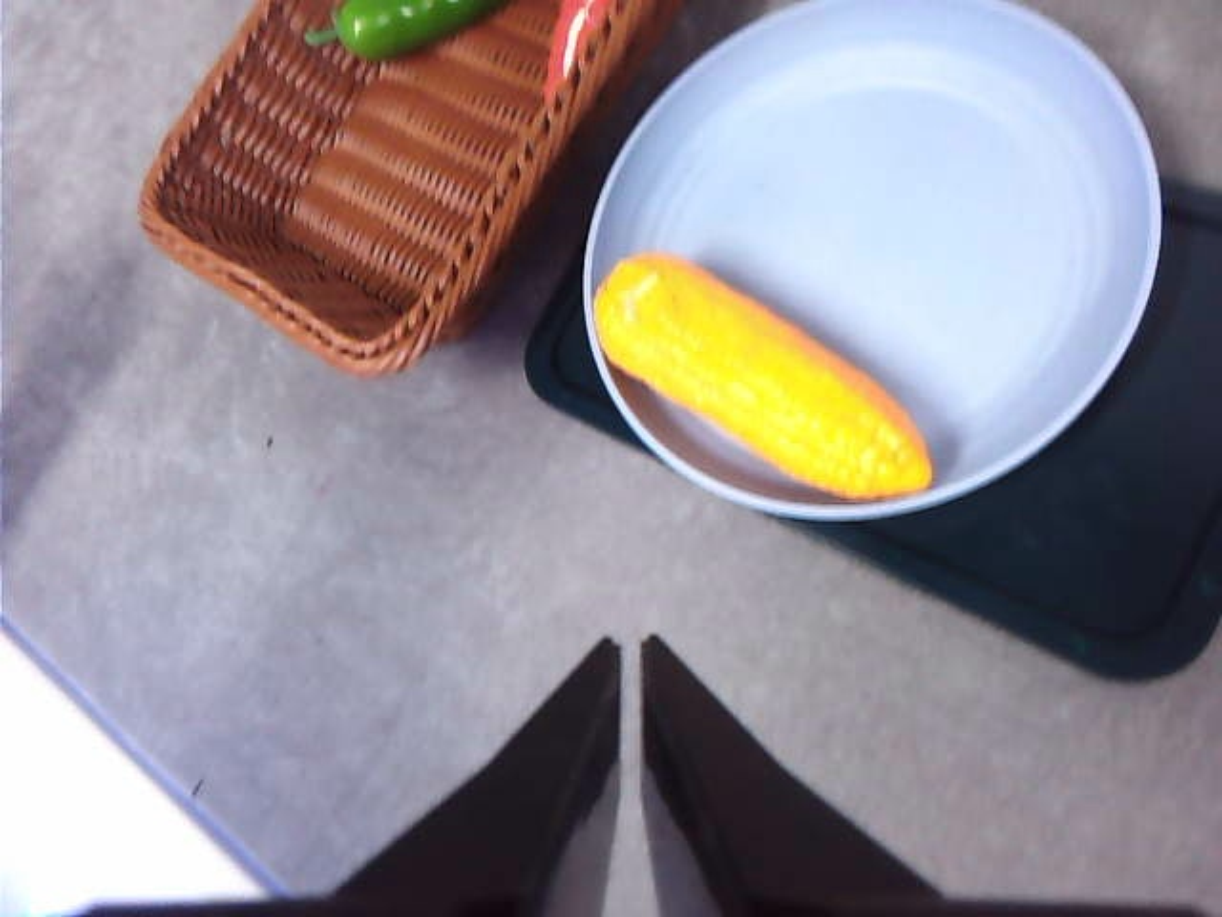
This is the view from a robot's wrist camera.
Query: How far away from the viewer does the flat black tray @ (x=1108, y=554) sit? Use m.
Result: Roughly 0.276 m.
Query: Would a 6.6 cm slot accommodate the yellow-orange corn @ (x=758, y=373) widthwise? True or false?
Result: true
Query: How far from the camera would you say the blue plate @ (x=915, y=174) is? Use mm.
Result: It's 330 mm away.
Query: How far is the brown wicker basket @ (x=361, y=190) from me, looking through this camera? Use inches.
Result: Roughly 16.8 in from the viewpoint.
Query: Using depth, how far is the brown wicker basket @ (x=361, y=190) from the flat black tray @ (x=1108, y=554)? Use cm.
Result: Looks like 36.0 cm.
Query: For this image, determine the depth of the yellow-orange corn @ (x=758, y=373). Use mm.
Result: Around 291 mm.
